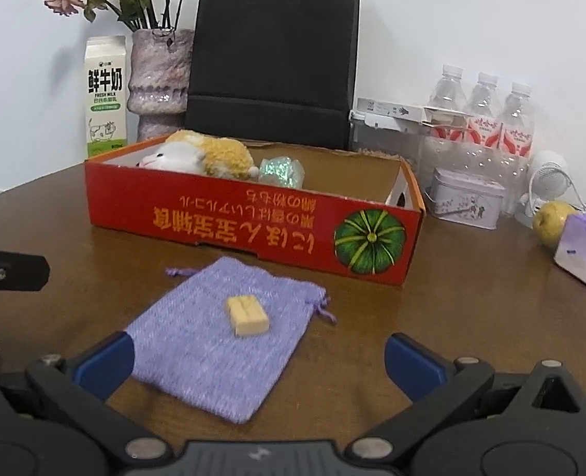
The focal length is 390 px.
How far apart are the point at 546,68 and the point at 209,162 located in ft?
1.911

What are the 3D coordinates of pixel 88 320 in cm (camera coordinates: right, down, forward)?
(-13.8, 5.6, 23.0)

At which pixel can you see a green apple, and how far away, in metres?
[552, 224], 0.433 metres

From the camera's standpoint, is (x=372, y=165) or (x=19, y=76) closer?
(x=372, y=165)

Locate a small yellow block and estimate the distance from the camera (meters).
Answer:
(247, 315), 0.240 meters

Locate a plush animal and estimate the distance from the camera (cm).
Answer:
(197, 157), 34.6 cm

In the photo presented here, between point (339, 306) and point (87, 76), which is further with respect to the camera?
point (87, 76)

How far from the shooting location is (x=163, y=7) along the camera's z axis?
609 millimetres

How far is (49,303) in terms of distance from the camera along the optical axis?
0.239m

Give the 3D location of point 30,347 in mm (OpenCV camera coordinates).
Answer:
(-163, 69, 192)

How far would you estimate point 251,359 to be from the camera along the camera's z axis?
0.707 ft

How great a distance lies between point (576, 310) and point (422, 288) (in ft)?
0.595

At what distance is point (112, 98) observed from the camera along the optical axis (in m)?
0.557

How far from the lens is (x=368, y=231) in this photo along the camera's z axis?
0.308m

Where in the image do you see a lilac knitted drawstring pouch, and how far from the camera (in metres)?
(207,347), 0.219 metres

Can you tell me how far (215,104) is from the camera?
1.849 ft

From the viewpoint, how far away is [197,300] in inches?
10.13

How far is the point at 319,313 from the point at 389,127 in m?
0.335

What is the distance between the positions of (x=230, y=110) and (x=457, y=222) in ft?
1.225

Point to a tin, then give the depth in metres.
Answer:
(464,203), 0.497 metres

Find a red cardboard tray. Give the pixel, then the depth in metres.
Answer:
(260, 228), 0.328 metres

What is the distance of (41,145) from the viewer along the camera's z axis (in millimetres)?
801

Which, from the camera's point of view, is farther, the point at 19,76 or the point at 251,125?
the point at 19,76
